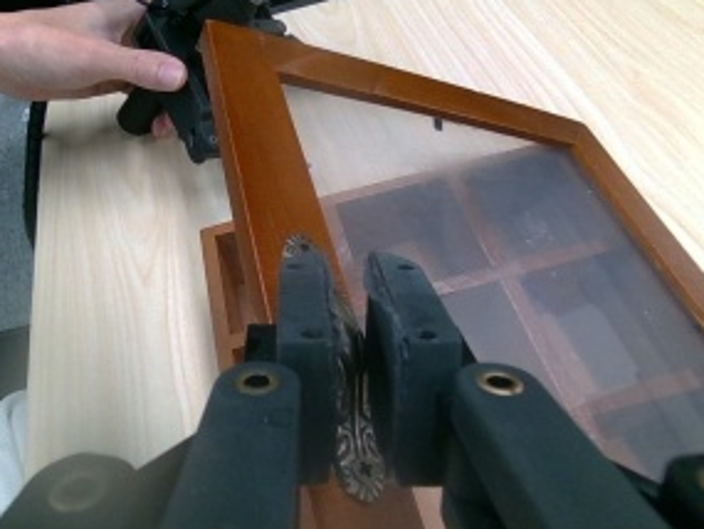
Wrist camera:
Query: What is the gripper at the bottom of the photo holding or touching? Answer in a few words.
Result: An ornate metal handle
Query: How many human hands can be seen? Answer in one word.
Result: One
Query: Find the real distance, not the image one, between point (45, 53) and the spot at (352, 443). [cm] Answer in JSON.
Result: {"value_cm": 29.4}
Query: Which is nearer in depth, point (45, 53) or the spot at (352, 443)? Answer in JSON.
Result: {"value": "spot at (352, 443)"}
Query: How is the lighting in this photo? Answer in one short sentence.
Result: The scene is brightly and fairly evenly lit.
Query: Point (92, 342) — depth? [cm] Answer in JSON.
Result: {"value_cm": 28.8}
